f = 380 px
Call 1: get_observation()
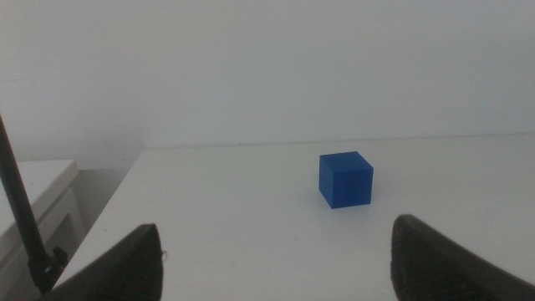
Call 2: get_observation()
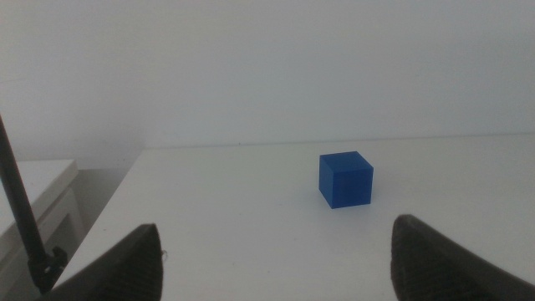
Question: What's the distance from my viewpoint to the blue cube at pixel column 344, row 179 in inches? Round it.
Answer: ~18 inches

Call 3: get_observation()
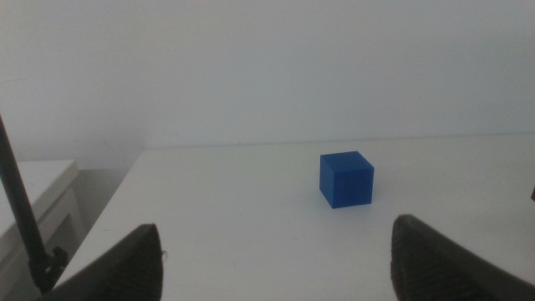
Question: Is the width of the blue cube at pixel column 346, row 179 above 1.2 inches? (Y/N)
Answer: Y

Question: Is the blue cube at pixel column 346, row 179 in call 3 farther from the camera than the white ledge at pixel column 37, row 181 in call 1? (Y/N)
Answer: N

